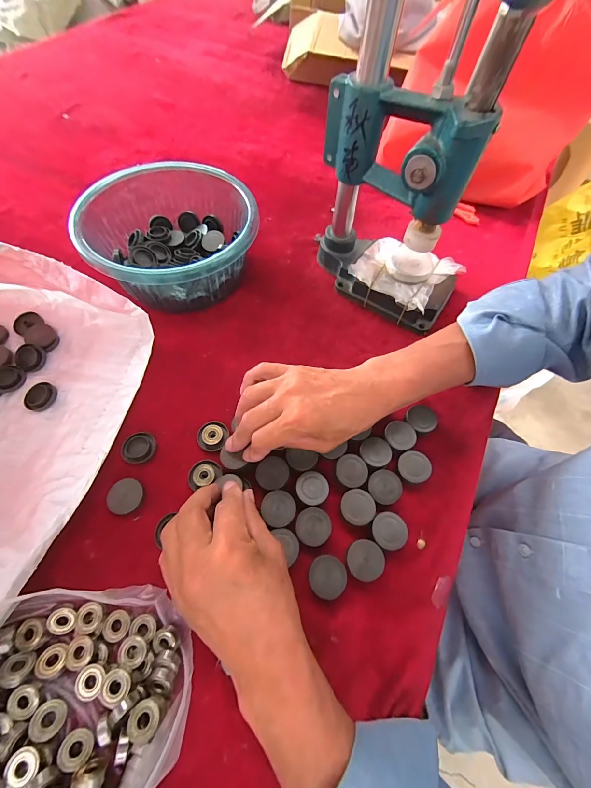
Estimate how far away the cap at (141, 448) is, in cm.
32.3
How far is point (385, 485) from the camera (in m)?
0.303
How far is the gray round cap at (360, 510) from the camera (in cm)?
30.1
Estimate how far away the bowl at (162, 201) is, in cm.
40.6
